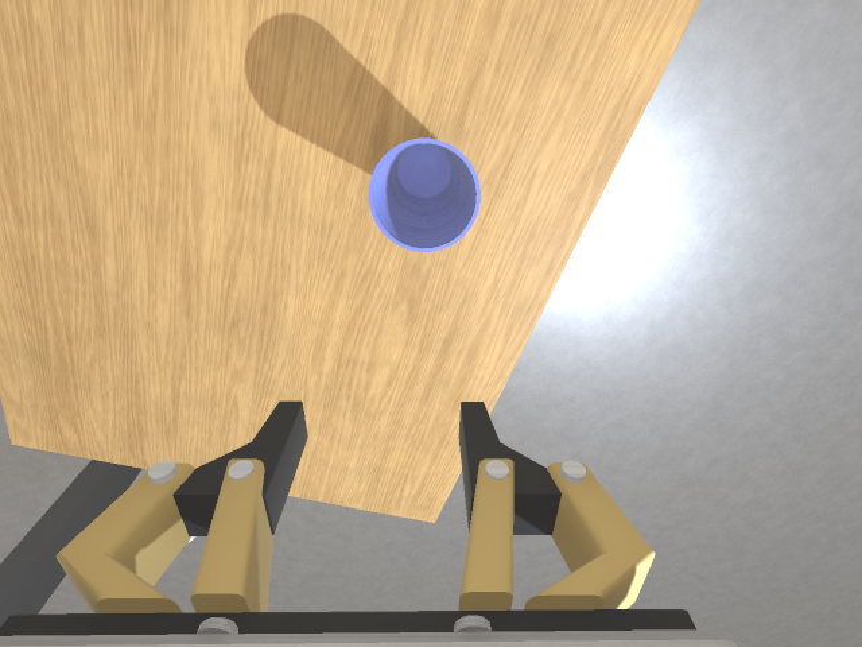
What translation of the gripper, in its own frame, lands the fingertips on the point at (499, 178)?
0.080 m right, 0.008 m up, 0.321 m forward
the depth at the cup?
approx. 0.391 m
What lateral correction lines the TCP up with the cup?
0.011 m right
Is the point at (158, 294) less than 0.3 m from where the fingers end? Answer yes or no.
no
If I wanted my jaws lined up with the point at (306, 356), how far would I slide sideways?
0.126 m left
